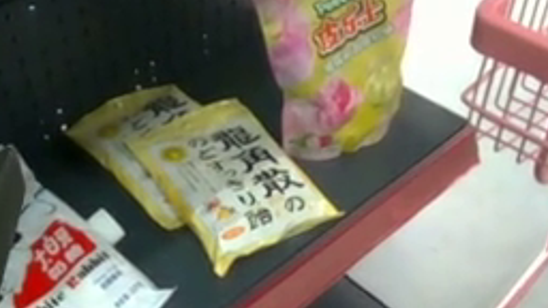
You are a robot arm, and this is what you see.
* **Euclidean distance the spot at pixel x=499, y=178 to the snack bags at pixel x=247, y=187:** 0.878 metres
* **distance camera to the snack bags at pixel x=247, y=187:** 0.630 metres
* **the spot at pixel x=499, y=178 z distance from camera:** 1.375 metres
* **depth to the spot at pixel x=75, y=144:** 0.704 metres
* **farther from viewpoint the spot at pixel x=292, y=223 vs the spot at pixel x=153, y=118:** the spot at pixel x=153, y=118
